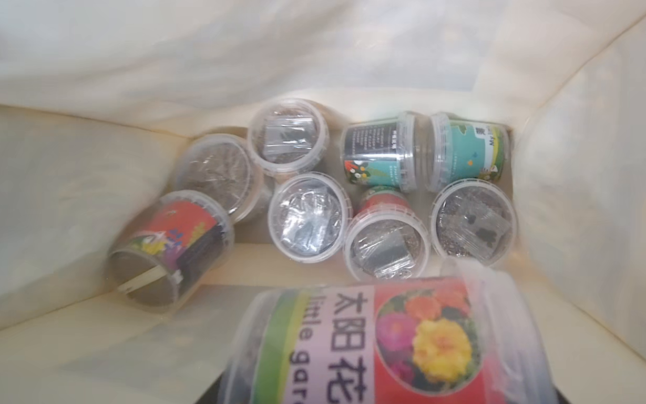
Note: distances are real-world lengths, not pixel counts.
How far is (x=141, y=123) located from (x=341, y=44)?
171mm

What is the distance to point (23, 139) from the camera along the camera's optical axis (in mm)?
232

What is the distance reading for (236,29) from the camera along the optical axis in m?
0.20

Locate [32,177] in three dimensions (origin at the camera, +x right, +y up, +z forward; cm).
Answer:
(-16.7, 1.5, 24.2)

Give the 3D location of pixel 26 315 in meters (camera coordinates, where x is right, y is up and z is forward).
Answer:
(-0.173, -0.062, 0.250)

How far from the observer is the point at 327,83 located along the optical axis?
27.5 centimetres

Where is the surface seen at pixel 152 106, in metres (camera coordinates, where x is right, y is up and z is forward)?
(-0.121, 0.067, 0.282)

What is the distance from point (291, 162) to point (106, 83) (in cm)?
13.0

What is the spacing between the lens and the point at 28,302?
0.25 m

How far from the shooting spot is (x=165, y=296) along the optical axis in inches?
11.21

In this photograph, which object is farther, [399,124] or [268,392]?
[399,124]

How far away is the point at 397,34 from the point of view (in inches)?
8.29

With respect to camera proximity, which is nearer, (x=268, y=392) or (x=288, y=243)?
(x=268, y=392)

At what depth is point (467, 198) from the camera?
0.27m

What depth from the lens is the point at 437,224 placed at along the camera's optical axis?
0.28 metres

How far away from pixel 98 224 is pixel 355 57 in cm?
20.8

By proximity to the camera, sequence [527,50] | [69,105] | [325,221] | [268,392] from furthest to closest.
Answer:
[325,221] → [69,105] → [527,50] → [268,392]

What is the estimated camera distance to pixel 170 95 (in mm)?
272

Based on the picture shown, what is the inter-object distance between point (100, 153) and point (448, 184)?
25.7cm

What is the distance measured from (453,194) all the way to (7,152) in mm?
278

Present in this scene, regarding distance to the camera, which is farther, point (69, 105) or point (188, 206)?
point (188, 206)

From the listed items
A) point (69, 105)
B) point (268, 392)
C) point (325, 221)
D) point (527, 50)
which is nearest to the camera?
point (268, 392)

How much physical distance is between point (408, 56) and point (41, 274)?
0.26 m
